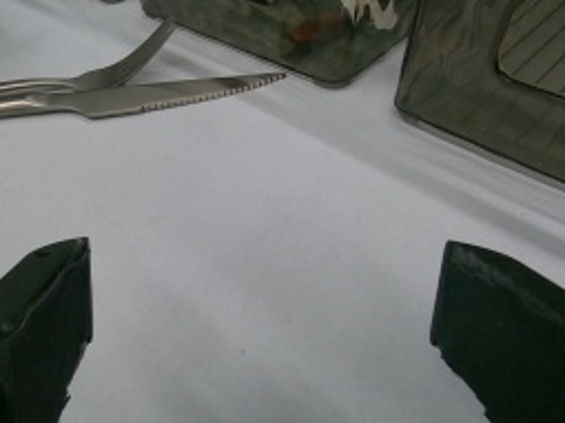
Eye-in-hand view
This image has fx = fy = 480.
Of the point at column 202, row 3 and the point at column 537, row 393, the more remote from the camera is the point at column 202, row 3.
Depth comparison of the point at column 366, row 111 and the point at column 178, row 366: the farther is the point at column 366, row 111.
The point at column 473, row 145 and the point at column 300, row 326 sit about 10.7 cm from each other.
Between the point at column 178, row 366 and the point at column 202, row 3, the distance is 19.3 cm.
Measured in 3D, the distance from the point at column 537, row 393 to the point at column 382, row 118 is 15.6 cm.
